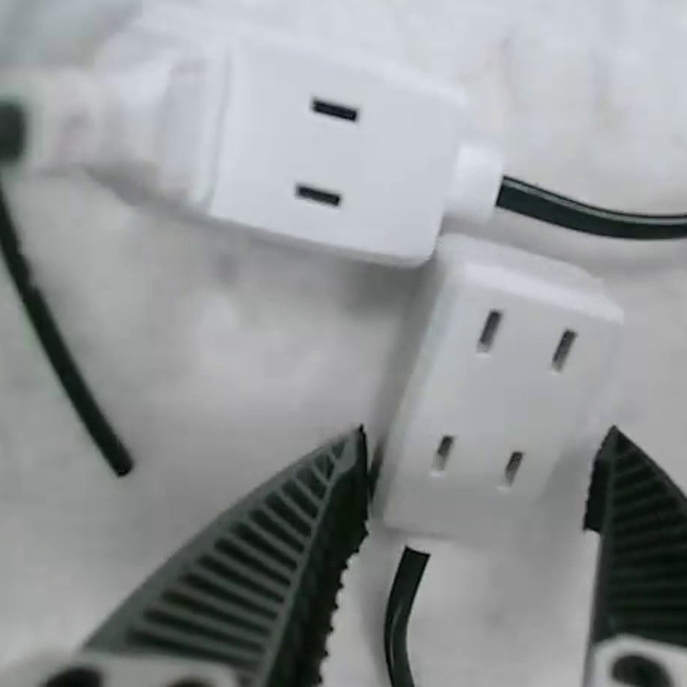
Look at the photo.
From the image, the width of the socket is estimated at 2.6 cm.
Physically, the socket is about 4.5 cm in length.
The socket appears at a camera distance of 9.5 cm.
